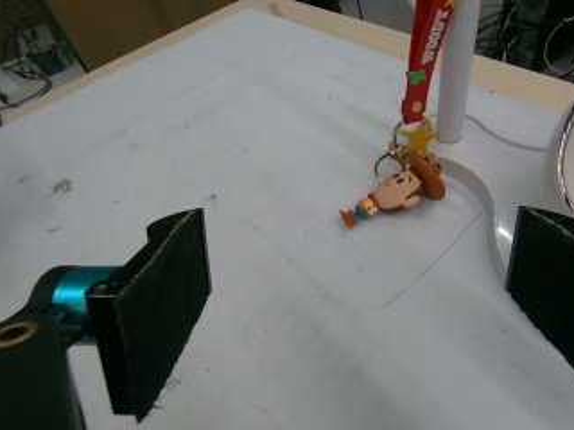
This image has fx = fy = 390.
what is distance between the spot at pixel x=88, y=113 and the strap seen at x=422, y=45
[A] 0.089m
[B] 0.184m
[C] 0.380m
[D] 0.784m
[C] 0.380m

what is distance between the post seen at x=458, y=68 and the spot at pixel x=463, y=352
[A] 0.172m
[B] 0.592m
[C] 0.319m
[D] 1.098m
[A] 0.172m

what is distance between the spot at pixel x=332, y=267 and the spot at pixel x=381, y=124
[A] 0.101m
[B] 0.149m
[B] 0.149m

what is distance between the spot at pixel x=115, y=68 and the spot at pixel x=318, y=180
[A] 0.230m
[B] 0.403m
[B] 0.403m

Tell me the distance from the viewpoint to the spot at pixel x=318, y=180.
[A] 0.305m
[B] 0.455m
[A] 0.305m

